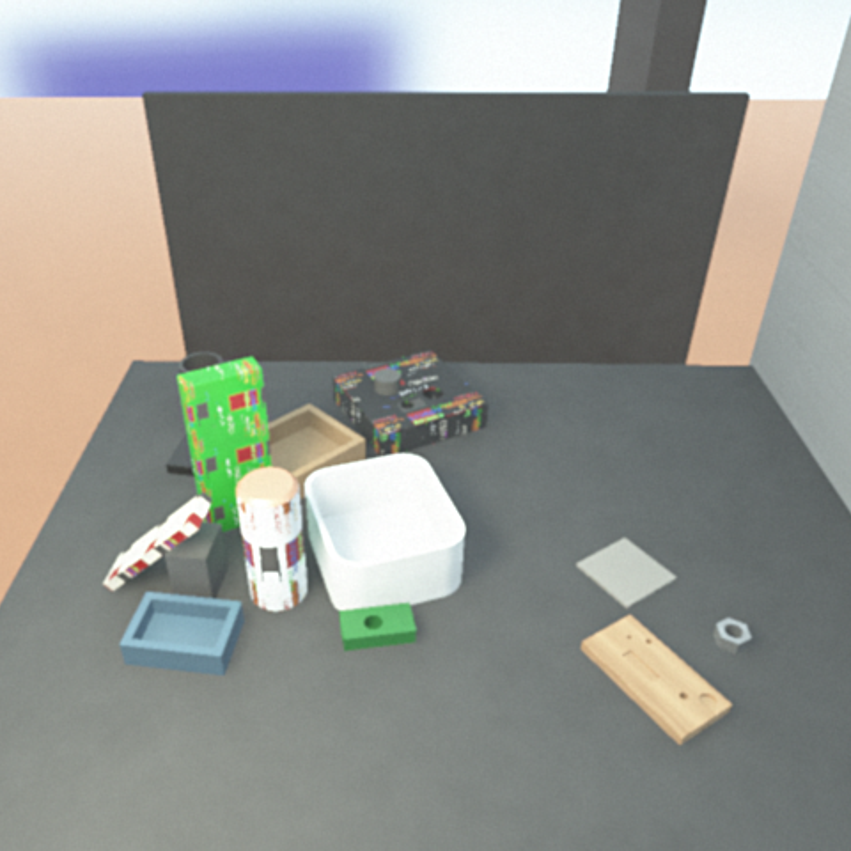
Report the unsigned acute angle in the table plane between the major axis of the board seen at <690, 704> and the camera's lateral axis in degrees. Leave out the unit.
56
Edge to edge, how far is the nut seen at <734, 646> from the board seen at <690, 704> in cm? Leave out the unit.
4.6
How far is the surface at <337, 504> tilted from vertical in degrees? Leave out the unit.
1
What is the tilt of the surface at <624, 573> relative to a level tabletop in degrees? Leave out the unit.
0
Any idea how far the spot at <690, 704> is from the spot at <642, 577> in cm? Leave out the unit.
14.9
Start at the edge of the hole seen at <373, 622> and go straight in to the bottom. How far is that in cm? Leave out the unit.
1.4
